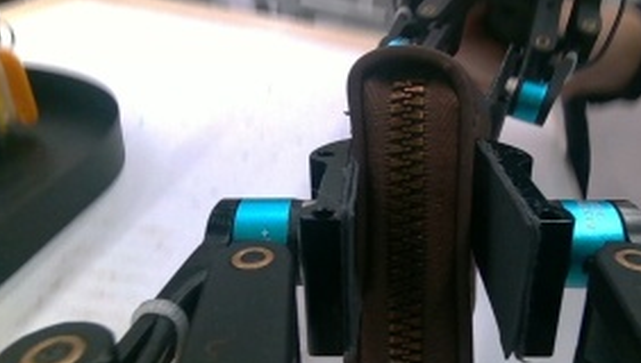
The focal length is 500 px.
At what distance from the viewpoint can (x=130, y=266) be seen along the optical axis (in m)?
0.246

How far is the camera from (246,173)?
31.5 cm

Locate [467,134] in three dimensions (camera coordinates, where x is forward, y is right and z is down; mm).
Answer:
(94, 29, -9)

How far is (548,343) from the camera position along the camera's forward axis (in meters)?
0.076

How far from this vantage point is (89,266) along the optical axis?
0.801ft

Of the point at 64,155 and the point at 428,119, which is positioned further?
the point at 64,155

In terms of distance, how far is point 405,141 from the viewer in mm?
95

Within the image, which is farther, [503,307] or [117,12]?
[117,12]

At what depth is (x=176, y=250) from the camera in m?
0.256

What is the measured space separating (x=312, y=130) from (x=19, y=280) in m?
0.199

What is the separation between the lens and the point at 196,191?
0.971 feet

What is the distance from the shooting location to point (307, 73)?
44.5 centimetres

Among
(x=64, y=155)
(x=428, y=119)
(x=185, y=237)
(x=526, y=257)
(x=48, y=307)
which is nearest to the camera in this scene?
(x=526, y=257)

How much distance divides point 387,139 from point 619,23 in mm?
263

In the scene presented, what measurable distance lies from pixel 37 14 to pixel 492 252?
0.543m

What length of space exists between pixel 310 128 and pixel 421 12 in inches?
7.09

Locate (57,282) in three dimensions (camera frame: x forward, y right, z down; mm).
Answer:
(236, -117, 46)

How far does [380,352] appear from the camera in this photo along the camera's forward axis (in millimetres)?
100

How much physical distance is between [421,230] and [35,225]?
0.692ft

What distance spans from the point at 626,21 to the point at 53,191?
13.12 inches

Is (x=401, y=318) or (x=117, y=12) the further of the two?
(x=117, y=12)

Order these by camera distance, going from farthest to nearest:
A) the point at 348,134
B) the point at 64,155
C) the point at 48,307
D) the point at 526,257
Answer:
the point at 348,134, the point at 64,155, the point at 48,307, the point at 526,257

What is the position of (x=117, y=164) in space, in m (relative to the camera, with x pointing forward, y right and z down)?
(0.298, -0.116, -0.010)
